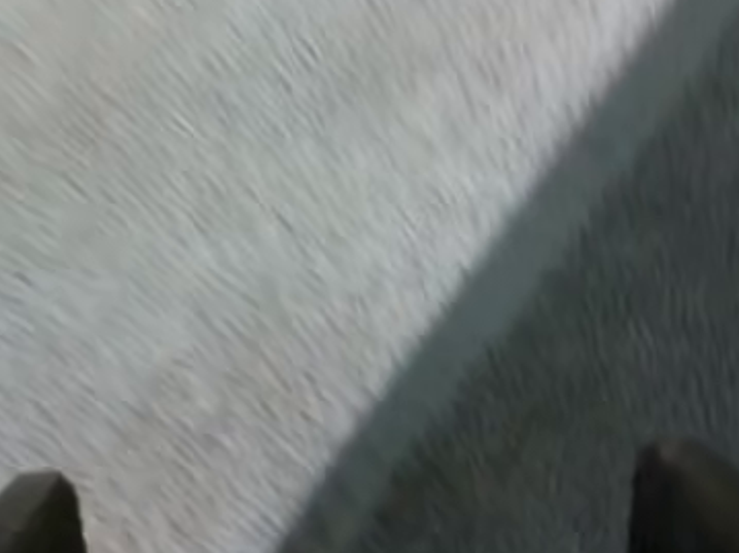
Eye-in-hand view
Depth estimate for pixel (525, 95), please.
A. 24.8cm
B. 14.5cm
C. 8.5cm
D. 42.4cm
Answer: A
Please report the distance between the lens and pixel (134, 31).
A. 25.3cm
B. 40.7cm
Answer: A
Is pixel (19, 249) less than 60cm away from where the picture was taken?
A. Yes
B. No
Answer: A
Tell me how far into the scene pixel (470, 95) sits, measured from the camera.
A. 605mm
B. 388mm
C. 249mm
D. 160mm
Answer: C
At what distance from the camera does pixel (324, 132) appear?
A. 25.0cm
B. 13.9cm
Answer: A
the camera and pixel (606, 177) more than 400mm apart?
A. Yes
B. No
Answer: B
